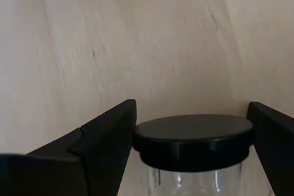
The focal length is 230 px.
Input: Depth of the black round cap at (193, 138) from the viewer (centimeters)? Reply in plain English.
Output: From where the picture was taken, the black round cap at (193, 138) is about 7.4 cm away.
